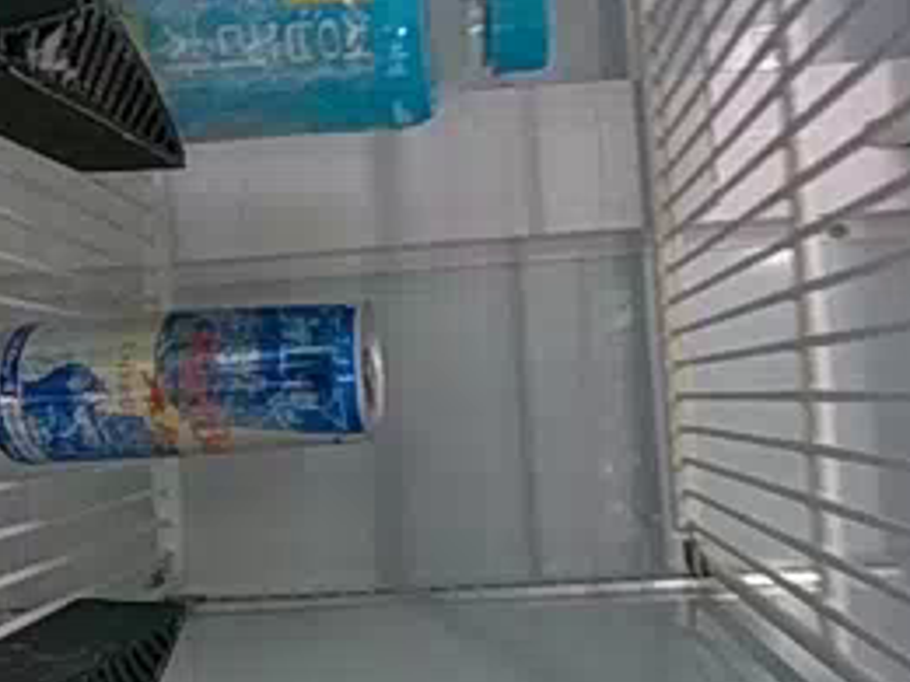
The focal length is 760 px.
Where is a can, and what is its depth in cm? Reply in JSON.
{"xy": [250, 379], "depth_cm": 25.1}
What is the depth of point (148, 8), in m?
0.255
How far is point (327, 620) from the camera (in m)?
0.368
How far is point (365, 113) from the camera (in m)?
0.278
